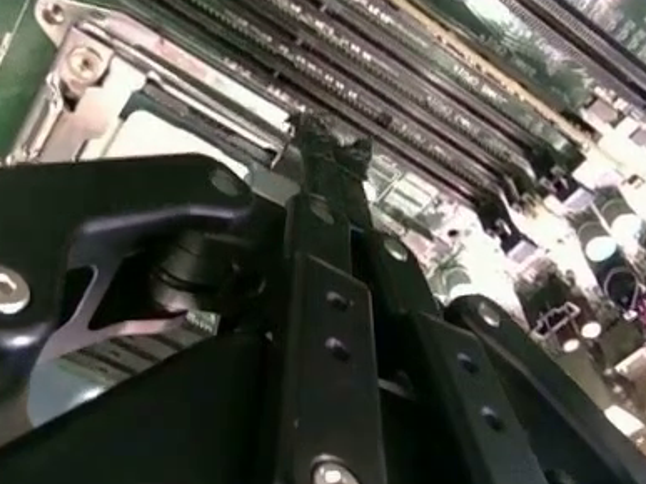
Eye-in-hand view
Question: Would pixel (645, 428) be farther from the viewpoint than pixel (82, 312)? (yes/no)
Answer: yes

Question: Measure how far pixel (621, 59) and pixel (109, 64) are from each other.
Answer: About 12.3 centimeters.

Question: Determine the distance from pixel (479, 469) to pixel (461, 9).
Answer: Looks like 11.8 centimeters.

